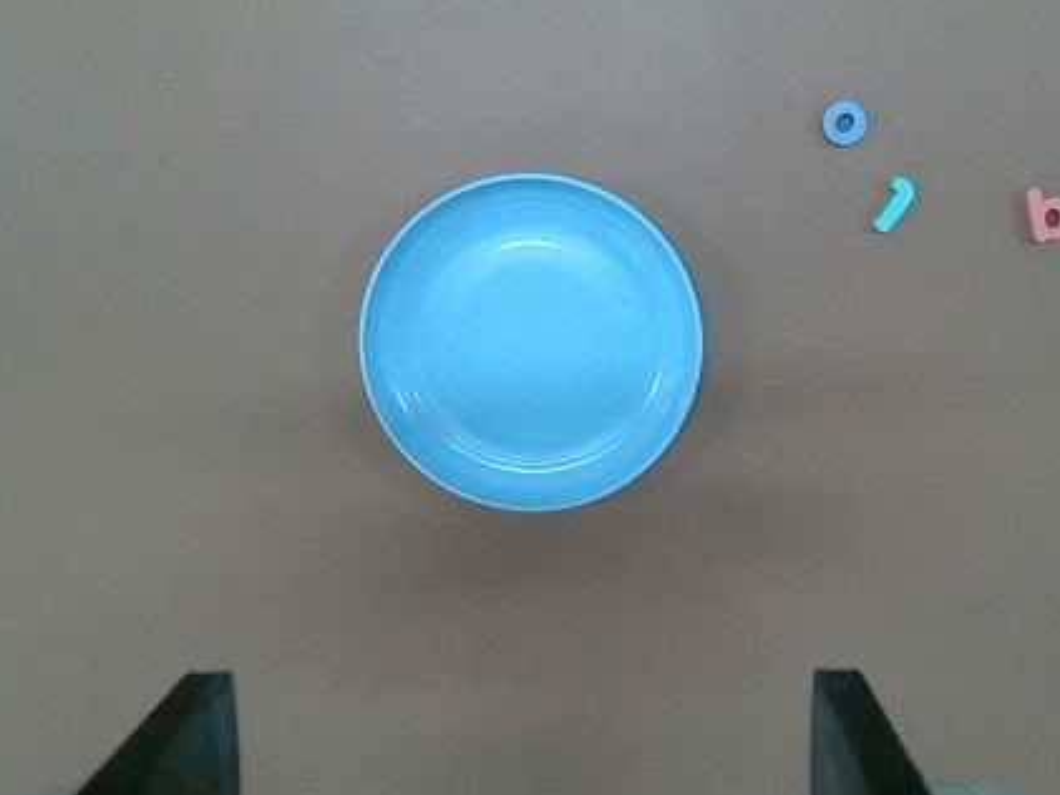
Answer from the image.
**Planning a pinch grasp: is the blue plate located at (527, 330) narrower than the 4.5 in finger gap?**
no

